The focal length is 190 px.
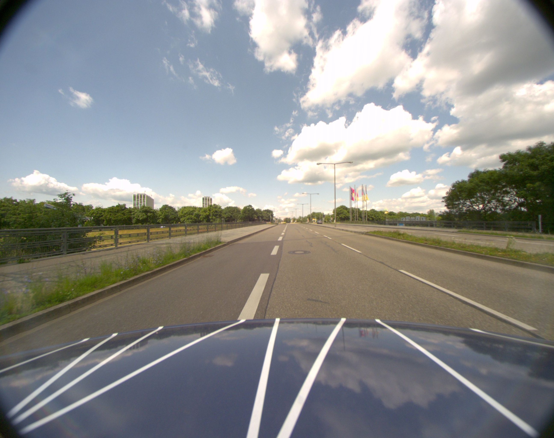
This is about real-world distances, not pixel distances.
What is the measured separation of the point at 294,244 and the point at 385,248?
16.2 feet

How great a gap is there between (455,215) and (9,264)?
40.1 meters

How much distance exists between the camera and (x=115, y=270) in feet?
17.9

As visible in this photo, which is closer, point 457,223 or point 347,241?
point 347,241

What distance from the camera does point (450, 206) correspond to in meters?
30.0

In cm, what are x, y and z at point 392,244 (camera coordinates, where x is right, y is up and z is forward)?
(661, -133, 1124)

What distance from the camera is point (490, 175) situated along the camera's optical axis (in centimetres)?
2173

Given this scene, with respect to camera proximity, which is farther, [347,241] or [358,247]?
[347,241]

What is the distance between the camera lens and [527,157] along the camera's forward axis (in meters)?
17.9

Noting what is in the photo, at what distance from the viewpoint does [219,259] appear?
28.3 ft

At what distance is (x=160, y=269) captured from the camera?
6316mm

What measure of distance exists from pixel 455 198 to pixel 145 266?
111ft

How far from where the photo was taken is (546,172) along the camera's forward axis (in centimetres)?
1602

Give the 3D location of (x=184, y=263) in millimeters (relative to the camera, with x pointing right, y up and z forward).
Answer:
(-3620, -1623, 7505)

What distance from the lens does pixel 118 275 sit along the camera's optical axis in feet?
16.8

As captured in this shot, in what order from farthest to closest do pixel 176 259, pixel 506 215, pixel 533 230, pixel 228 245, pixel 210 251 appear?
pixel 506 215 > pixel 533 230 > pixel 228 245 > pixel 210 251 > pixel 176 259

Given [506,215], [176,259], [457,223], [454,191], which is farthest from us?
[457,223]

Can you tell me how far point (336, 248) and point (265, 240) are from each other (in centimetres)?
687

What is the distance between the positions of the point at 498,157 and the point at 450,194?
6.19m

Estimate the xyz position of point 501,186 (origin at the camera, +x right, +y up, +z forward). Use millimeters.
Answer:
(28325, 4413, 24711)

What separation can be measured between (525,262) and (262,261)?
26.8ft

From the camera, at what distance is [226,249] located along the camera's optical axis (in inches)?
458

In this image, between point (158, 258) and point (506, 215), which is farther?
point (506, 215)
